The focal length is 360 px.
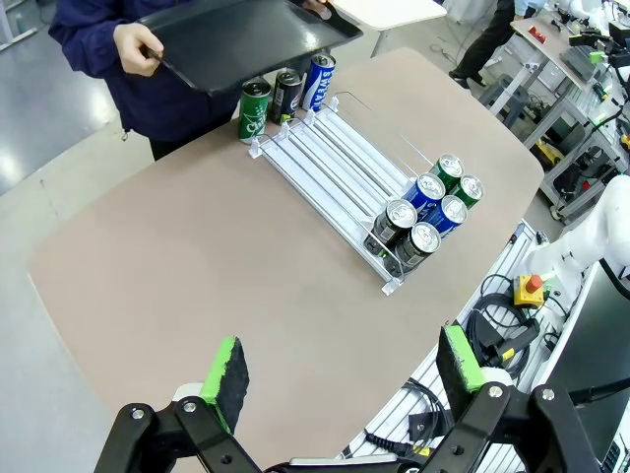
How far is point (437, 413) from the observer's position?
664mm

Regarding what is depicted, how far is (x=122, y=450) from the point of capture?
2.98 inches

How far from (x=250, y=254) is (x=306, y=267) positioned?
0.10 m

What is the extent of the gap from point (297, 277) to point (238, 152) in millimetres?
276

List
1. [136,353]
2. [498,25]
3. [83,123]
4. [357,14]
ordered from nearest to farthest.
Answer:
1. [136,353]
2. [357,14]
3. [83,123]
4. [498,25]

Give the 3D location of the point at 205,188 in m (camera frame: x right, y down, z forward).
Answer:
(-0.199, -0.095, 0.625)

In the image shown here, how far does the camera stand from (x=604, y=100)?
1.85 metres

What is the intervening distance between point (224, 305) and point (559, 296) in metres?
0.89

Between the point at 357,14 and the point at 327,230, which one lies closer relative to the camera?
the point at 327,230

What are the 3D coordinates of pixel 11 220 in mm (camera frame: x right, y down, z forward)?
(-1497, -101, 1303)

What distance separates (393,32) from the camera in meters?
2.73

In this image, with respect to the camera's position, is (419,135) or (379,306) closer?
(379,306)

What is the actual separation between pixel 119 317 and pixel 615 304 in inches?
52.90

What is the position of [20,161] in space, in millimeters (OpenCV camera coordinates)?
(-1605, -434, 1435)

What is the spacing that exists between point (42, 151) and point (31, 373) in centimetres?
115.8

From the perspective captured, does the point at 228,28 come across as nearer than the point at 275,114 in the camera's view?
Yes

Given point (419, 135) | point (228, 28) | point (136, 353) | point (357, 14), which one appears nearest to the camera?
point (136, 353)

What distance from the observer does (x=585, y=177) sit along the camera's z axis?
2159 millimetres

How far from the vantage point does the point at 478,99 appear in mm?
2503

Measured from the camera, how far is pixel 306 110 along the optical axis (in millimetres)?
765

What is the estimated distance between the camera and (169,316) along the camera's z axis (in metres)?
0.52

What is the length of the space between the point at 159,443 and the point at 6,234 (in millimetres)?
1872

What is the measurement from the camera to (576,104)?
169.2 centimetres
